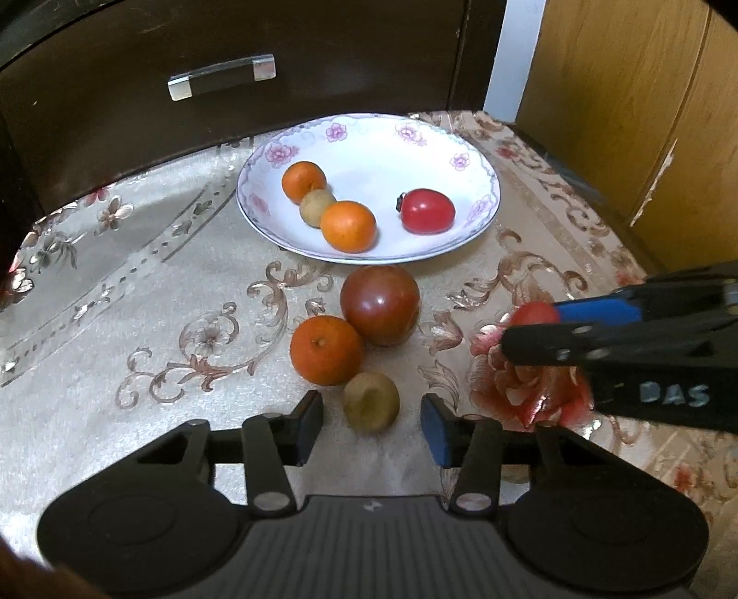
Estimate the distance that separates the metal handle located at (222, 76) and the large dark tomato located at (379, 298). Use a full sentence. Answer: The actual distance between the metal handle located at (222, 76) and the large dark tomato located at (379, 298) is close to 229 mm.
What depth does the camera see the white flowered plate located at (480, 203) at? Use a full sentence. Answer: Seen from the camera, the white flowered plate located at (480, 203) lies at a depth of 217 mm.
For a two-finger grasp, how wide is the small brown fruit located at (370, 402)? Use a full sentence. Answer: The small brown fruit located at (370, 402) has a width of 26 mm.
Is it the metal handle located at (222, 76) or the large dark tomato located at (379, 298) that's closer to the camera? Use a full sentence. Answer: Looking at the metal handle located at (222, 76) and the large dark tomato located at (379, 298), what sits nearer the lens is the large dark tomato.
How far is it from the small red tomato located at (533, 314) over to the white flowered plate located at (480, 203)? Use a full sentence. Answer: The distance of the small red tomato located at (533, 314) from the white flowered plate located at (480, 203) is about 100 mm.
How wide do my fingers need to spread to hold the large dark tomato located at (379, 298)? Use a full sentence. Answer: The physical width of the large dark tomato located at (379, 298) comes out to 40 mm.
